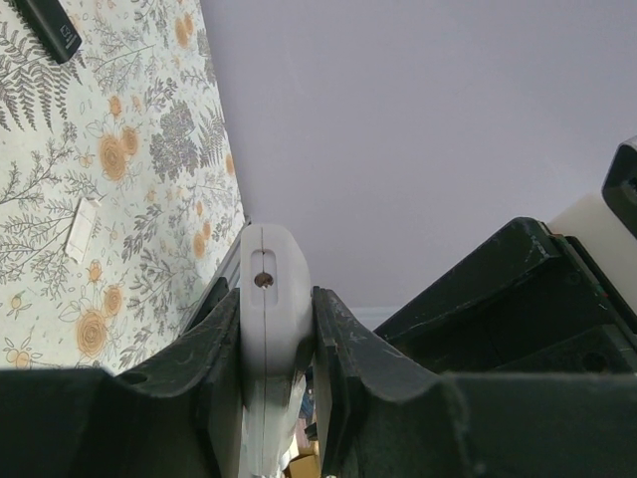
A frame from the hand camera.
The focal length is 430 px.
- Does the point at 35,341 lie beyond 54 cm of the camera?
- no
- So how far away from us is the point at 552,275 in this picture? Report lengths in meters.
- Roughly 0.174 m.
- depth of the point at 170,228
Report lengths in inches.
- Looks like 20.8 in.
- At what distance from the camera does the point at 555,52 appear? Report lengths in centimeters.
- Maybe 69.8 cm.
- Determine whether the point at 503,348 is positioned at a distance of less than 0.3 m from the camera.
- yes
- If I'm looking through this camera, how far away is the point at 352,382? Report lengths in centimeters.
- The depth is 6.8 cm.
